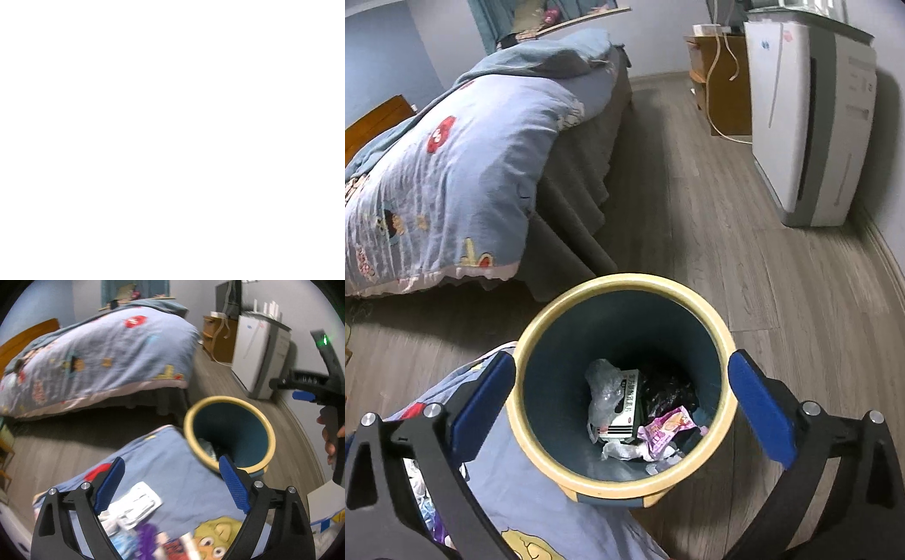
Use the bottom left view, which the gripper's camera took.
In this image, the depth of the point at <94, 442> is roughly 609 millimeters.
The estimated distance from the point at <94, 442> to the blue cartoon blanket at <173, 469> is 530 millimeters.
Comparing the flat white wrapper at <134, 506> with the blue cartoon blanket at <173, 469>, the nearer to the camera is the flat white wrapper.
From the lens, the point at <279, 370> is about 644 millimeters away.
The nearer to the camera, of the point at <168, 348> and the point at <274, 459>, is the point at <168, 348>.
